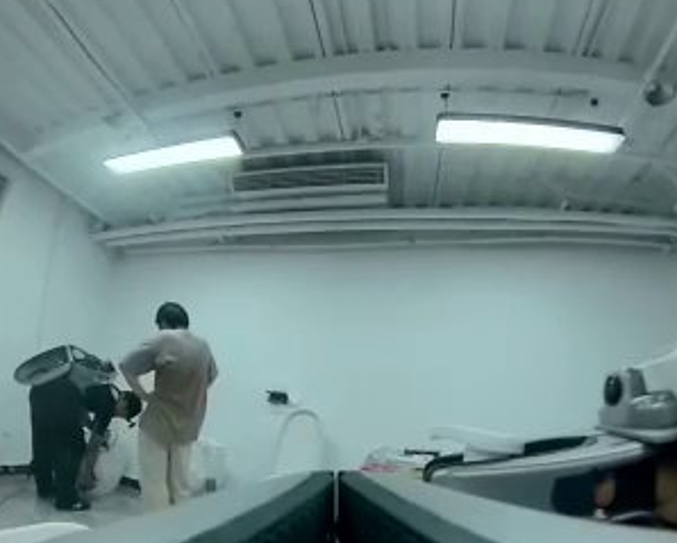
[request] In three-dimensional space, how far apart are the spot at [316, 355] and the spot at [39, 296]? I need it in cm.
[reply] 276
[request] Has the spot at [316, 355] got more than 200 centimeters of space between it and the camera? Return a boolean.
[reply] True
[request] Estimate the distance that separates the spot at [321, 98] and the spot at [28, 173]. I need it in cm.
[reply] 290
